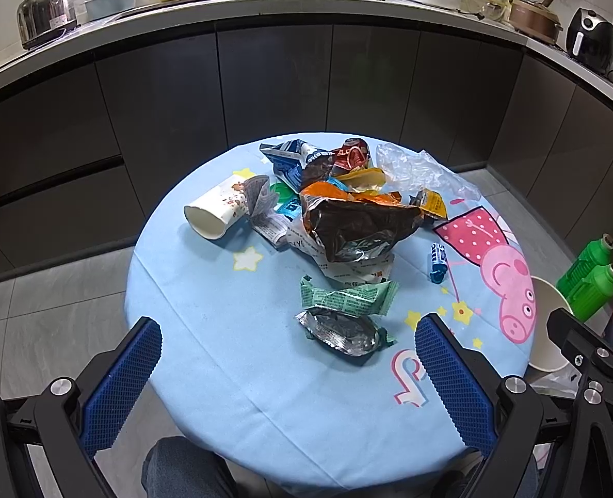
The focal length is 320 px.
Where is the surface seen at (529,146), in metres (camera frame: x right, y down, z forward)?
(1.102, -0.484, 1.215)

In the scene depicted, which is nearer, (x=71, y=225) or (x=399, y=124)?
(x=71, y=225)

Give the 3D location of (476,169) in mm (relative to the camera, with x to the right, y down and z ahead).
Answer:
(945, -427, 1540)

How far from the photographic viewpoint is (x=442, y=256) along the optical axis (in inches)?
14.75

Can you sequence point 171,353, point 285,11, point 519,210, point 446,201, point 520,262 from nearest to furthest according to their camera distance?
point 171,353 → point 520,262 → point 446,201 → point 285,11 → point 519,210

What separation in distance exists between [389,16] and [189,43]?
608 millimetres

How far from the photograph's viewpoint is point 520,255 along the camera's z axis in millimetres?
405

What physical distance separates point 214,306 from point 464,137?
1.429 m

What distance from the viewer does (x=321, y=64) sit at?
84.1 centimetres

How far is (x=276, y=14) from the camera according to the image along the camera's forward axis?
0.684 m

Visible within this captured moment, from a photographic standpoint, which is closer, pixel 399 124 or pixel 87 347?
pixel 87 347

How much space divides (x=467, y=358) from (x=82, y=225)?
3.964 ft

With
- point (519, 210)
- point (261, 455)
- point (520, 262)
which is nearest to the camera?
point (261, 455)

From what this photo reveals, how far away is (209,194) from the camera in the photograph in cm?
39.7

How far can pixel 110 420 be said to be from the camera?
68mm

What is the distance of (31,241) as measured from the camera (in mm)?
870

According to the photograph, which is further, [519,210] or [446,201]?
[519,210]

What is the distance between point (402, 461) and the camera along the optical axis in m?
0.237

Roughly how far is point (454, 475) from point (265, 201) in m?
0.829

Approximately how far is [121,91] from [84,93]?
0.112 m

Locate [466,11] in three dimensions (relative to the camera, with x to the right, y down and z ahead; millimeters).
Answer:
(747, -1056, 995)

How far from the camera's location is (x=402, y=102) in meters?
1.051

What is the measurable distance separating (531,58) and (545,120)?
0.306 m
